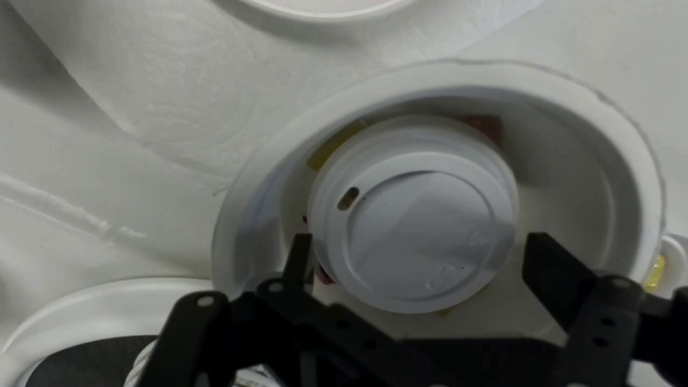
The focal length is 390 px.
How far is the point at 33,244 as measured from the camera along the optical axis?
0.630 feet

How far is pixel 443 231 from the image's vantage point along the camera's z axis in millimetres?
158

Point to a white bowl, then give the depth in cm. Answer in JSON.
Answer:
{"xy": [472, 73], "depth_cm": 10.3}

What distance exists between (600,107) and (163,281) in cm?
19.0

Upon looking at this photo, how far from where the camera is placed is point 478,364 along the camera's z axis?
87 mm

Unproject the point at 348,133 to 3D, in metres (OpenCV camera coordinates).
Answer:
(0.001, -0.025, 0.156)

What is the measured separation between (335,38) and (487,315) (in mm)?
139

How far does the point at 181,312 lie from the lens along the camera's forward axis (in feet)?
0.34

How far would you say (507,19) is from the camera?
144 millimetres

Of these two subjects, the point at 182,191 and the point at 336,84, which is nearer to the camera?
the point at 336,84

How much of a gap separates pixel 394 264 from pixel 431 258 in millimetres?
16

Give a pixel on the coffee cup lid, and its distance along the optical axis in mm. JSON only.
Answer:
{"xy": [413, 226], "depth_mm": 157}

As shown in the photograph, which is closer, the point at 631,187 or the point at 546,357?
the point at 546,357

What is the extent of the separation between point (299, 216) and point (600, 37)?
0.14 meters

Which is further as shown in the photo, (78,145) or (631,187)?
(78,145)

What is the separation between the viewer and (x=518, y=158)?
0.16 m

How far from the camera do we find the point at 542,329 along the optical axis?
16.4cm

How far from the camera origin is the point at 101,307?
0.18 m

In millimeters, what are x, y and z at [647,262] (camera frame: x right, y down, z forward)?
(104, 23, 136)
